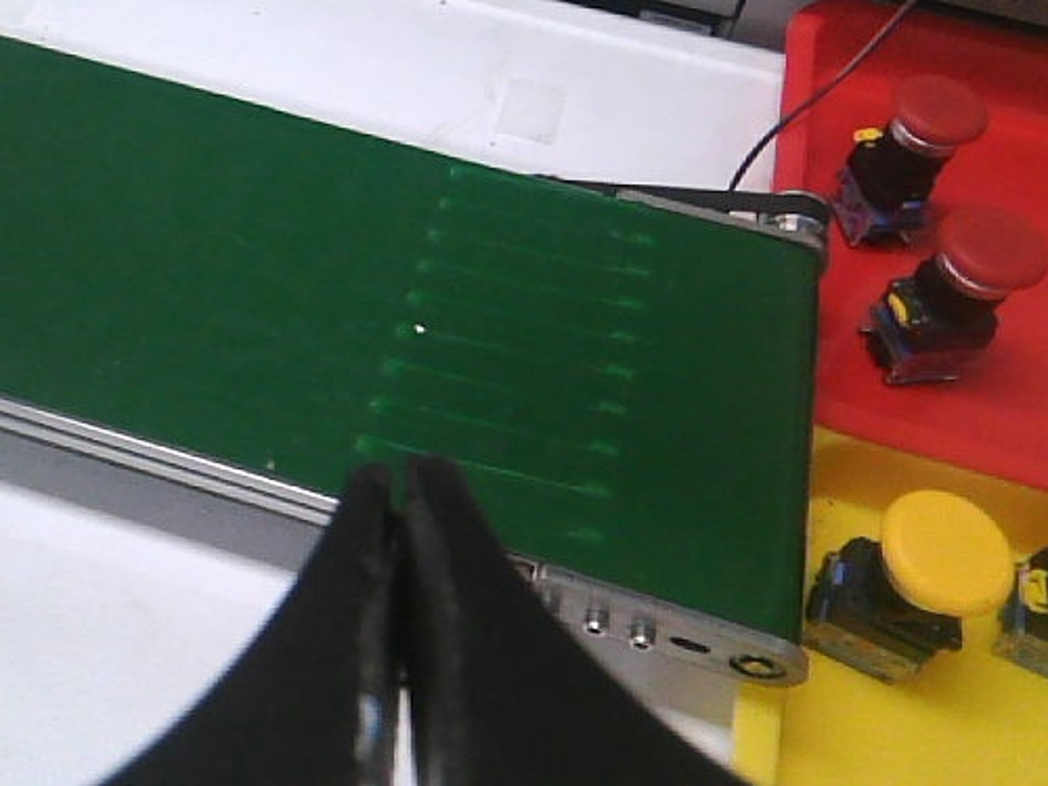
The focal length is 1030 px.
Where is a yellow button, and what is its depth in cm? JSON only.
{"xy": [948, 556], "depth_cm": 30.4}
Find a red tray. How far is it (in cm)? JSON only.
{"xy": [998, 422], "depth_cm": 41.7}
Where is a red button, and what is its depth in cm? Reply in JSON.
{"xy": [994, 254], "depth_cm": 37.0}
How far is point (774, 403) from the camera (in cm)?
33.9
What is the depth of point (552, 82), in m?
0.53
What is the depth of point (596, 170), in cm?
49.2
